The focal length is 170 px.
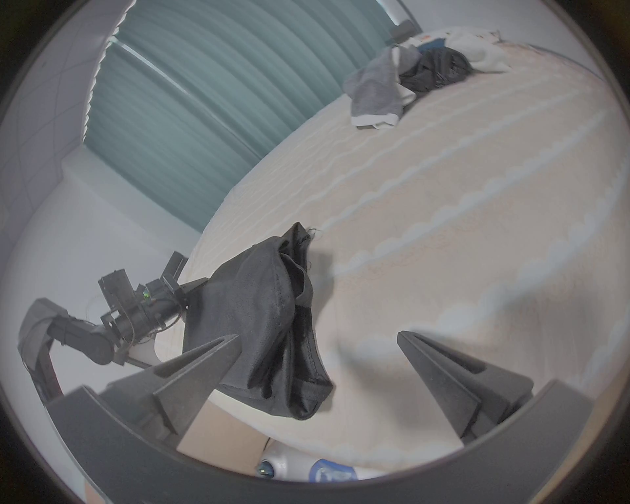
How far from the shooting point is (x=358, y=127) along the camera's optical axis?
33.2 centimetres

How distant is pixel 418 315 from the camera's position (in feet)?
0.323

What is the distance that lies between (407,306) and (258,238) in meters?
0.309

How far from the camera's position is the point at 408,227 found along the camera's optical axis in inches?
5.45

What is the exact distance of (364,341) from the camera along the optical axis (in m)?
0.113

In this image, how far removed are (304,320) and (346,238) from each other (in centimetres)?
9.5

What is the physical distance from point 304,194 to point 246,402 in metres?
0.321

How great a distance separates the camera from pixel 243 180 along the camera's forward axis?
1.229 meters

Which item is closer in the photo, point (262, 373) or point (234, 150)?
point (262, 373)

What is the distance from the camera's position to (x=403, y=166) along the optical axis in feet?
0.591

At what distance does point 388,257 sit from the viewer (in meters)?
0.138

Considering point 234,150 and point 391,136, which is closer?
point 391,136

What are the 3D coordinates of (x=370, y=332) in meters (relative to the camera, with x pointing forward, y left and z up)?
(0.114, -0.041, -0.058)

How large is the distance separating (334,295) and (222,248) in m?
0.481

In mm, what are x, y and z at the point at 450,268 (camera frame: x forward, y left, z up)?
(99, -94, -11)

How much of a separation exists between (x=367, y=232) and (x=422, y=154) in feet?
0.420

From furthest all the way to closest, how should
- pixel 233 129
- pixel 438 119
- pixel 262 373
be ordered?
pixel 233 129, pixel 438 119, pixel 262 373

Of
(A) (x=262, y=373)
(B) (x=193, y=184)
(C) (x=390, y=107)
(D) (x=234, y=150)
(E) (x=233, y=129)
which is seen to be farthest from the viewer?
(B) (x=193, y=184)

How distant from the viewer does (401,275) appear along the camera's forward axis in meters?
0.122

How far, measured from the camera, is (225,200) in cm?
126.7

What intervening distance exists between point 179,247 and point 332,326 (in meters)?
2.708

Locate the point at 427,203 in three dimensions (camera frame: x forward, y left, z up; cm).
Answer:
(13.6, -10.5, 4.6)

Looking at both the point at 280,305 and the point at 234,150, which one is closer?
the point at 280,305
